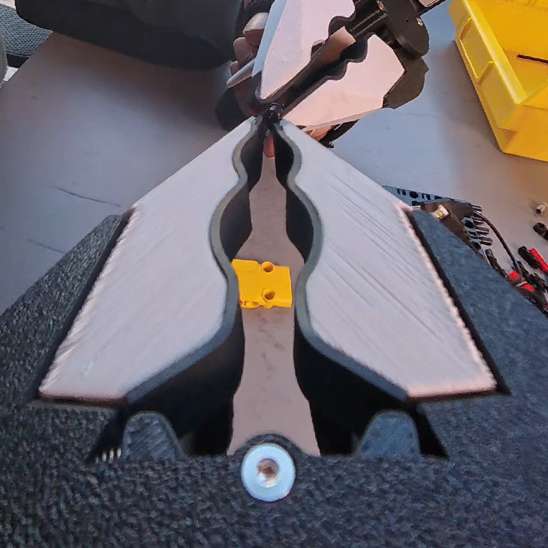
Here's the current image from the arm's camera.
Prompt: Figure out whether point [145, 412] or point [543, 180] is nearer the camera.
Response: point [145, 412]

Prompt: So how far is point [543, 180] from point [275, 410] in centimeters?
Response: approx. 28.3 cm

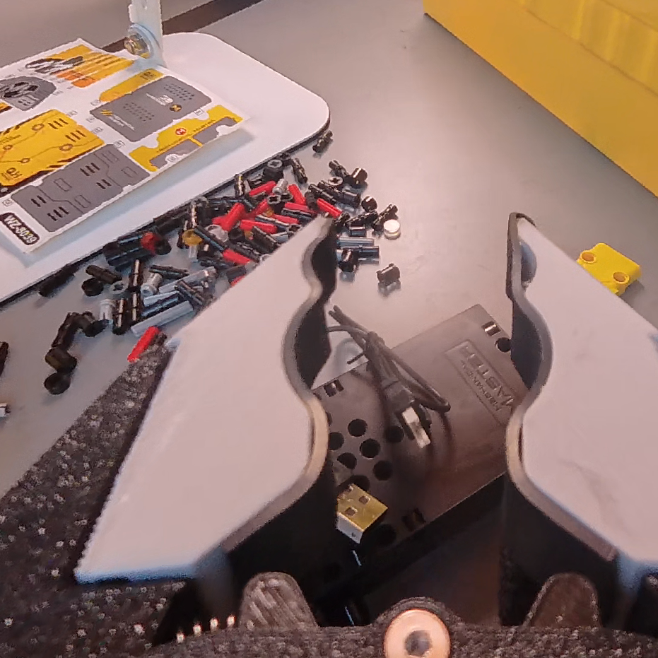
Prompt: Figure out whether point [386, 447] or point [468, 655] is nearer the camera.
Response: point [468, 655]

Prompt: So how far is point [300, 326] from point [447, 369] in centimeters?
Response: approx. 9.5 cm

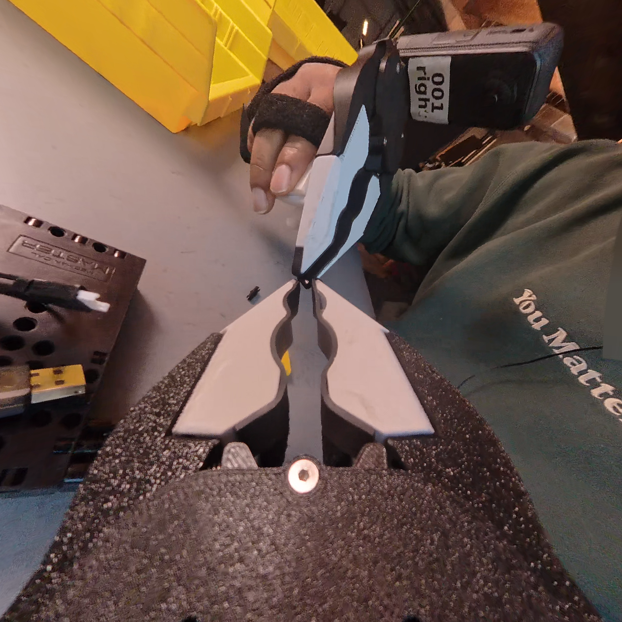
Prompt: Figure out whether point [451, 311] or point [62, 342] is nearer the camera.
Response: point [62, 342]

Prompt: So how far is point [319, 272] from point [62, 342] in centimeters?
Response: approx. 12.0 cm

